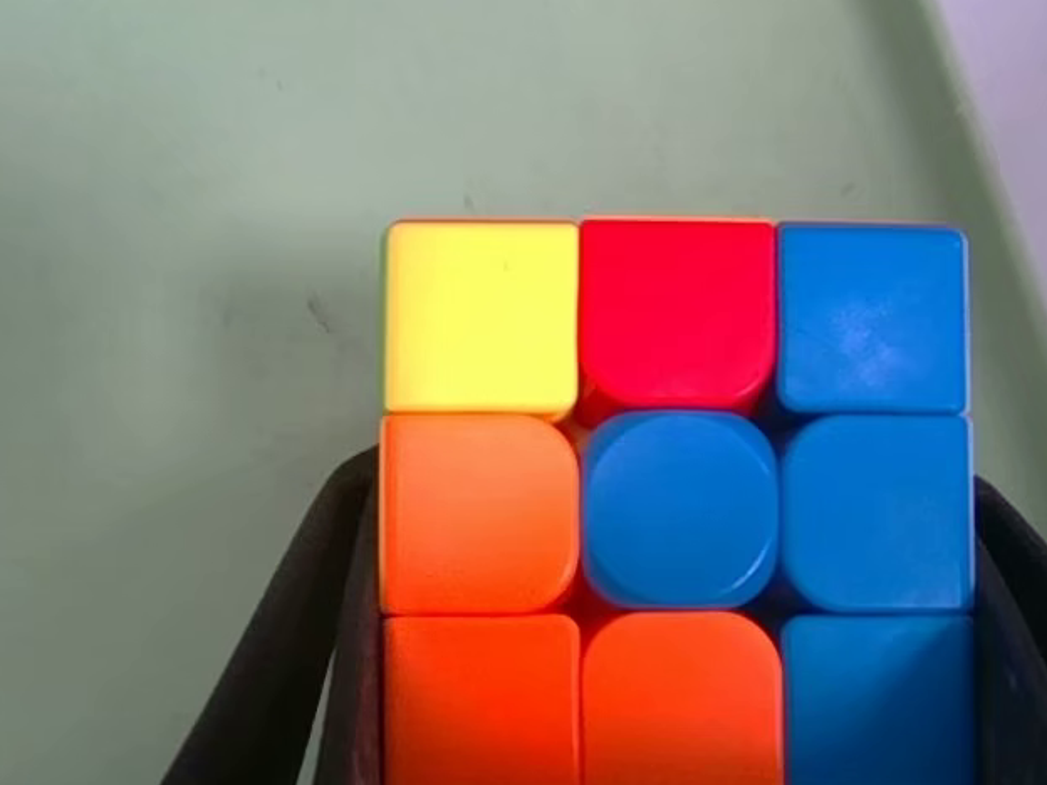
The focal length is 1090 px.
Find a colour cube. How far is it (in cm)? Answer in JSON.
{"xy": [678, 448], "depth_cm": 10.7}
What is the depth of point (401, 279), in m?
0.107
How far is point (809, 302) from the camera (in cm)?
10.8
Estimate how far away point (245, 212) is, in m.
0.171
